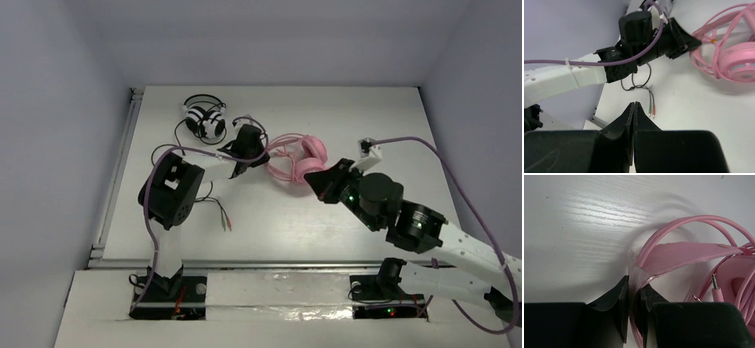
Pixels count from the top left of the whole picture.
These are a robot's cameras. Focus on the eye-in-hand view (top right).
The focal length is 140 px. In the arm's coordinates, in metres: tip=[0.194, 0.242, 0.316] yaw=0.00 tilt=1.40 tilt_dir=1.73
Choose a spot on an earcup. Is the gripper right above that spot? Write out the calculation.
Earcup: pixel (737, 61)
Going straight down, the gripper lands at: (720, 134)
Gap right in the image ≈ 0.088 m
Gap up in the image ≈ 0.114 m
Image right, in the arm's axes = (cos(yaw), sin(yaw)) = (cos(0.00), sin(0.00)) = (1.000, 0.000)
Image up, in the arm's axes = (-sin(yaw), cos(yaw)) = (0.000, 1.000)
Move = gap right * image right + gap up * image up = 0.088 * (1.000, 0.000) + 0.114 * (0.000, 1.000) = (0.088, 0.114) m
Goal = tip + move = (0.194, 0.242) + (0.088, 0.114) = (0.282, 0.356) m
Length of the move = sqrt(0.088^2 + 0.114^2) = 0.144 m
Lined up (within 0.02 m)? 0.144 >= 0.02, so no
